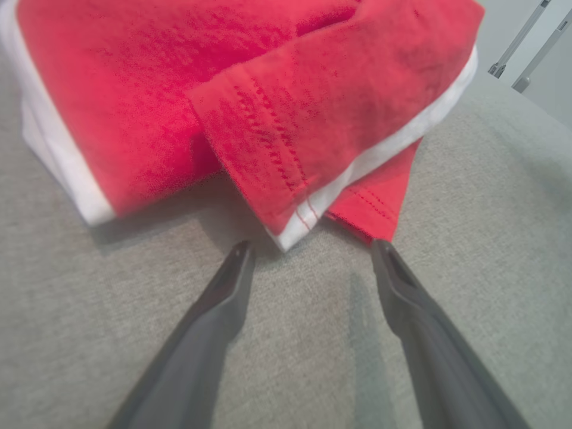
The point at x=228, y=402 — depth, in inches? The point at x=228, y=402 sits about 3.4 inches away.
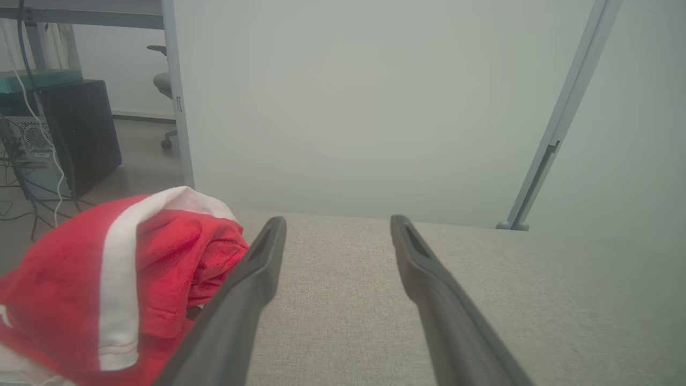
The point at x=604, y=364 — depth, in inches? The point at x=604, y=364 sits about 9.4 inches away.
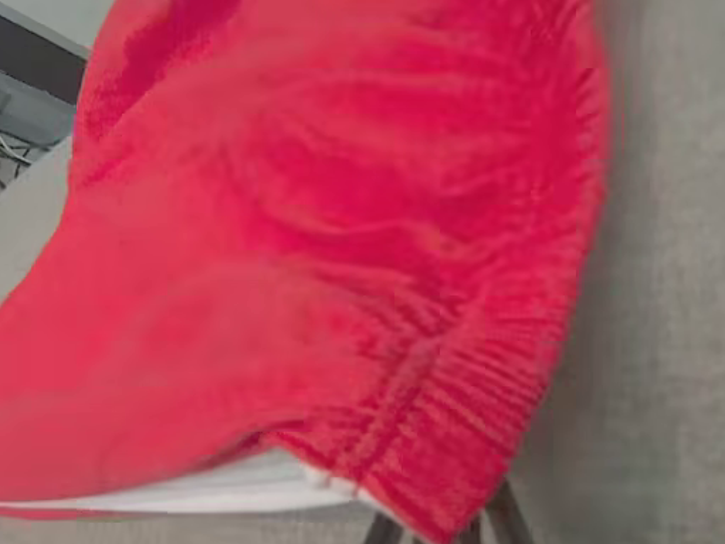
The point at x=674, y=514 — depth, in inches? The point at x=674, y=514 sits about 4.2 inches away.
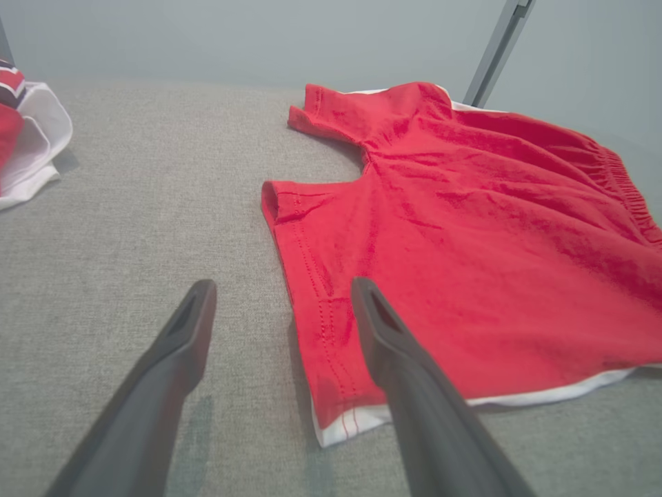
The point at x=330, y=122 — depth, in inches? The point at x=330, y=122 sits about 11.9 inches away.
